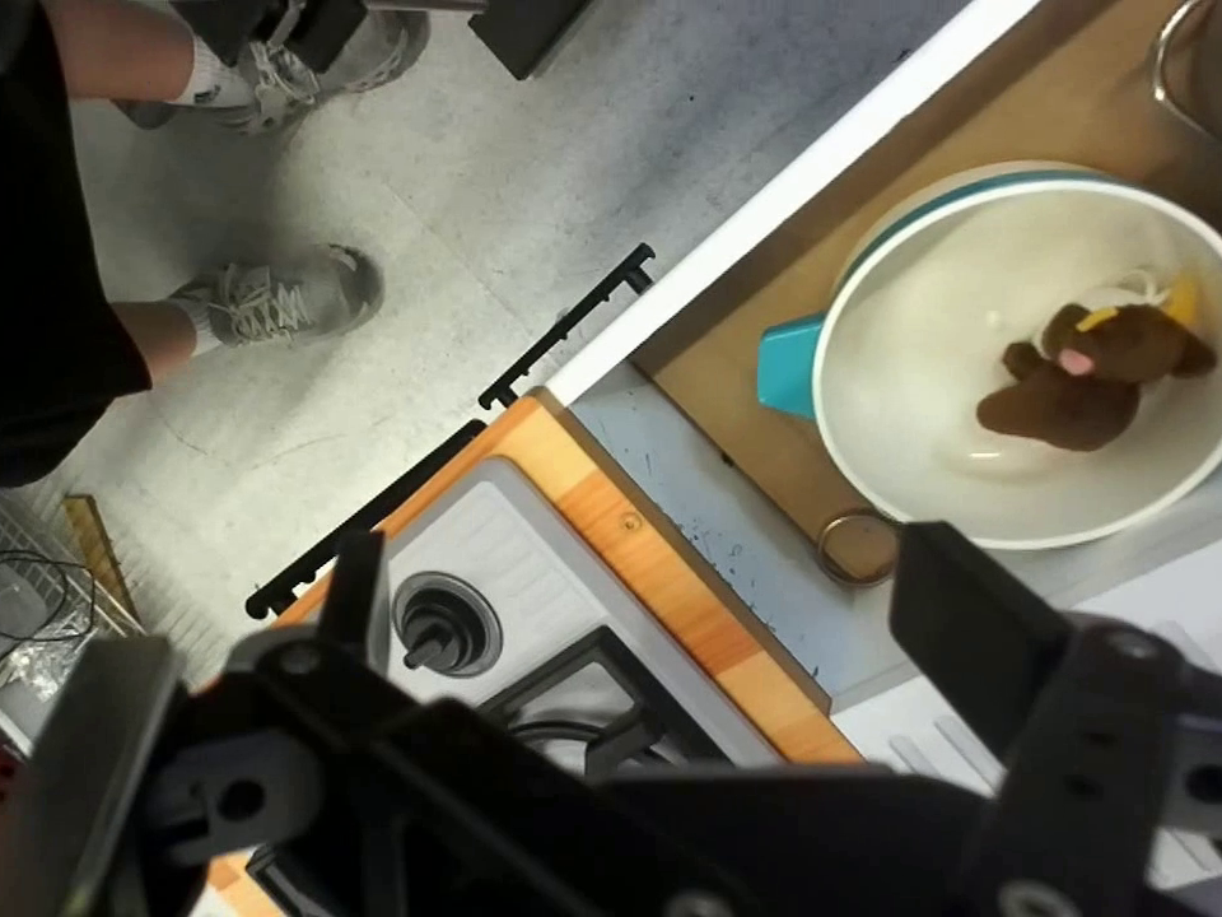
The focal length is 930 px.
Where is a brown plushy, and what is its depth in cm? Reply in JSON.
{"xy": [1067, 405], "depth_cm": 32.7}
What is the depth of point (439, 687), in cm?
40.1
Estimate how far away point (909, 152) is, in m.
0.338
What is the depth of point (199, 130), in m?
1.070
